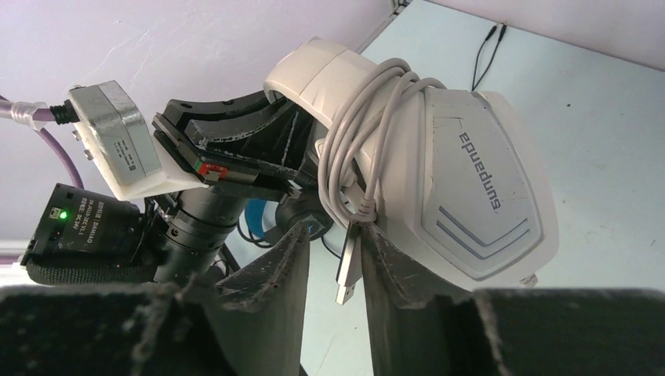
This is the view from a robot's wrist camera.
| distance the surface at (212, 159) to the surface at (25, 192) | 63 cm |
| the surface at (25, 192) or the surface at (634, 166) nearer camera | the surface at (634, 166) |
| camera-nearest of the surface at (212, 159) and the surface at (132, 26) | the surface at (212, 159) |
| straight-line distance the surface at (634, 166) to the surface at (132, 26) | 79 cm |
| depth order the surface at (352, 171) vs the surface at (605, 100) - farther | the surface at (605, 100) |
